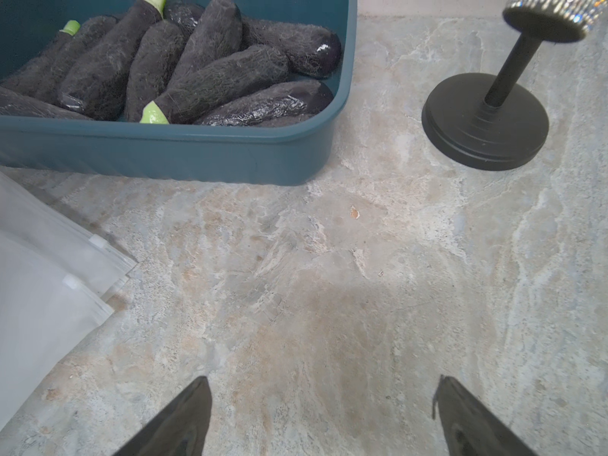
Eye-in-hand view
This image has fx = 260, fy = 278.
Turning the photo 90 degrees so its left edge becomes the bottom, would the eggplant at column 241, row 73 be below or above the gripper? below
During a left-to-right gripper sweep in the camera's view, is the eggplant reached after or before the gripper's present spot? before
